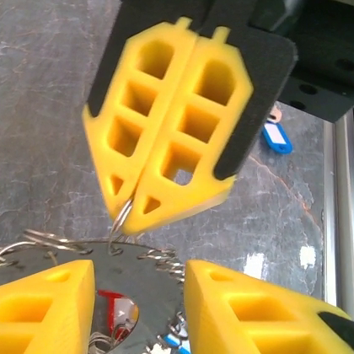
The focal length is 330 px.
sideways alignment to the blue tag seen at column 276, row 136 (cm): 12.5 to the right
